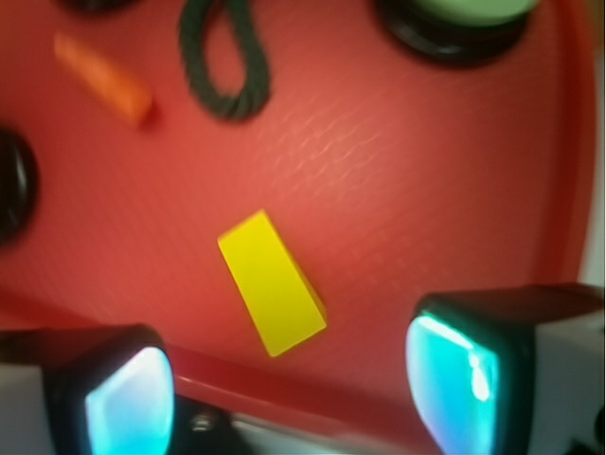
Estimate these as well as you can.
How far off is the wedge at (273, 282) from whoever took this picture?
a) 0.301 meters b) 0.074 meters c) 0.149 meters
c
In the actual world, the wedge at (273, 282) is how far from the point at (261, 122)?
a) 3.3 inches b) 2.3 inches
a
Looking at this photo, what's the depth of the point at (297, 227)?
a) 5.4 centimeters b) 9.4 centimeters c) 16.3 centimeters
c
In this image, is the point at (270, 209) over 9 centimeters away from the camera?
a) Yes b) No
a
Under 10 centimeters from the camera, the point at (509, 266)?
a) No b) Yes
a
